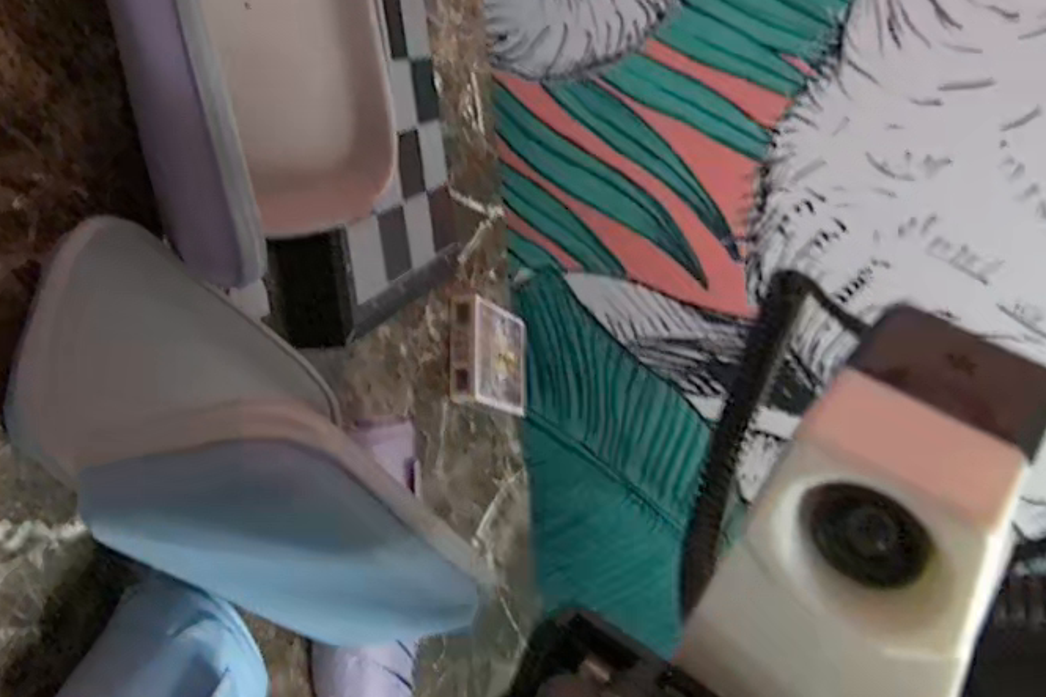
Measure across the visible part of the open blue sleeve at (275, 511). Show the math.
True size: about 17.5 cm
Opposite edges: (32, 309), (425, 636)
Size in the image = sqrt((425 - 32)^2 + (636 - 309)^2) = 511 px
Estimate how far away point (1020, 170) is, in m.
0.703
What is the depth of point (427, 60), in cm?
56.2
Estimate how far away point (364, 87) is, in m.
0.435
